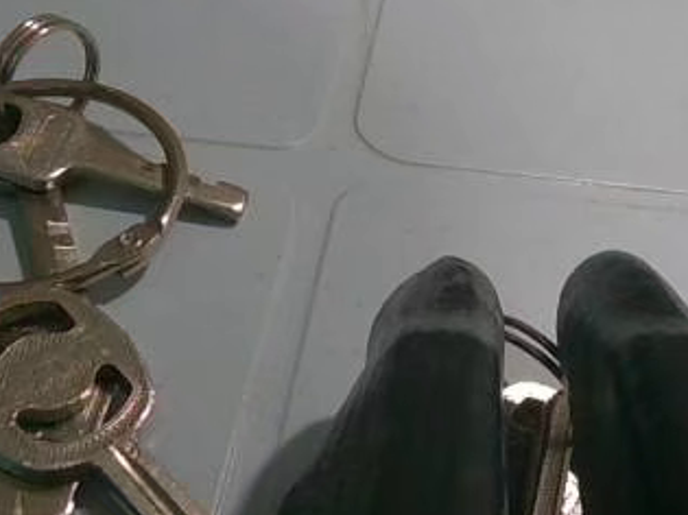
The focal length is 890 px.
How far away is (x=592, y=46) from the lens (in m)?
0.181

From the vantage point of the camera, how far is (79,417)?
0.341 ft

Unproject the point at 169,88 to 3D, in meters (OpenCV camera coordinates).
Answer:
(-0.028, -0.028, 0.150)

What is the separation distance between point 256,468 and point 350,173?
5.4 centimetres

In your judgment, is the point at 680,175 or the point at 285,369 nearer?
the point at 285,369

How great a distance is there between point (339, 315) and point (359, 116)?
0.144 feet

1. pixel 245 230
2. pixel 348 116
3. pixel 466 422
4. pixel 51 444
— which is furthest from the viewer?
pixel 348 116

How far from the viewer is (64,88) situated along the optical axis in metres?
0.138

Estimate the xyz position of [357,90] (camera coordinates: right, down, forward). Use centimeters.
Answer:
(0.3, -3.0, 15.8)

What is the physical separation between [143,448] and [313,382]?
0.023 m

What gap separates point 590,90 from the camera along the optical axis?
0.559 ft

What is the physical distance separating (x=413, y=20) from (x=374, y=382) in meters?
0.113

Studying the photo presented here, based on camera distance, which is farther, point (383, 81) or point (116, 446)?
point (383, 81)

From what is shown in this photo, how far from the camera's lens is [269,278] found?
0.126 metres

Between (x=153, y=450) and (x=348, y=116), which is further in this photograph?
(x=348, y=116)

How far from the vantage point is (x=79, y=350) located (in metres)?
0.107

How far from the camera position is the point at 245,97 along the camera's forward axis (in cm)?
15.2

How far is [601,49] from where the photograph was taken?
0.594ft

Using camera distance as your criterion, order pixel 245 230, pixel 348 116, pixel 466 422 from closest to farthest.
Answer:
pixel 466 422 → pixel 245 230 → pixel 348 116

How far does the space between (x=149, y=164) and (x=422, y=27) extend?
0.230 ft

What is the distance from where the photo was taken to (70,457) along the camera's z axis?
0.099 m

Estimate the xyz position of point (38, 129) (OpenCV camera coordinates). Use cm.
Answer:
(-4.2, -1.8, 12.9)

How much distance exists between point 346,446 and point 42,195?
0.230ft
